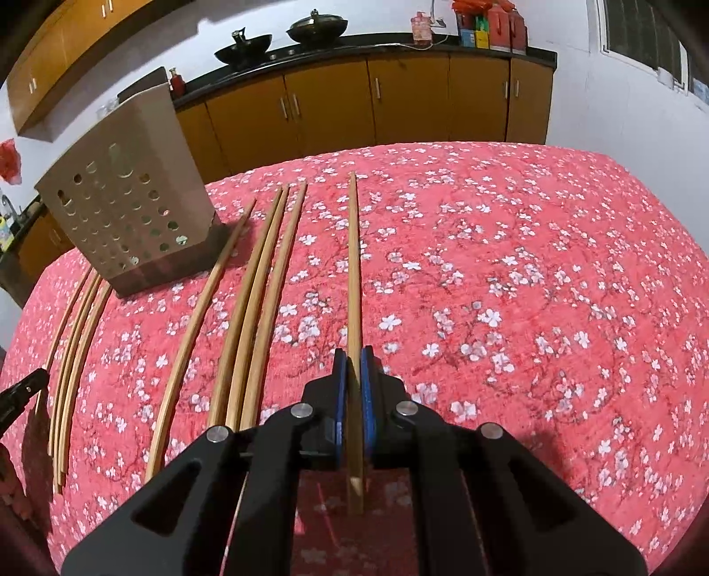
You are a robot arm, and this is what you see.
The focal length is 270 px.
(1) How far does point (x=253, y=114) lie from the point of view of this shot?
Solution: 999 millimeters
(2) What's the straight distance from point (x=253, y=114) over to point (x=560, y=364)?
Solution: 1336 millimeters
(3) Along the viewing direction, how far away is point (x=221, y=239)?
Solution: 205 millimeters
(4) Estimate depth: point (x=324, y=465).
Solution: 60 millimeters
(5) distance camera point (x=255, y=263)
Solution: 181 millimeters
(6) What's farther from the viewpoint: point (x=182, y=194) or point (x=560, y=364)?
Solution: Point (x=182, y=194)
